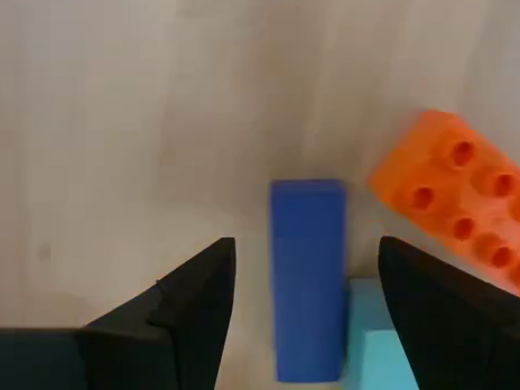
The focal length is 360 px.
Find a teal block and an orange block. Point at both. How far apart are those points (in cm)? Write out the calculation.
Teal block: at (379, 365), depth: about 12.2 cm
Orange block: at (446, 178), depth: about 11.4 cm
Offset in the image plane: about 6.6 cm
Depth offset = 12.2 - 11.4 = 0.8 cm
Distance = sqrt(offset in the image plane^2 + depth offset^2) = sqrt(6.6^2 + 0.8^2) = 6.6 cm
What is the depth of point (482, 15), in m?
0.119
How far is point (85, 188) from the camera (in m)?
0.132
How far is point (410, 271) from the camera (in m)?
0.080
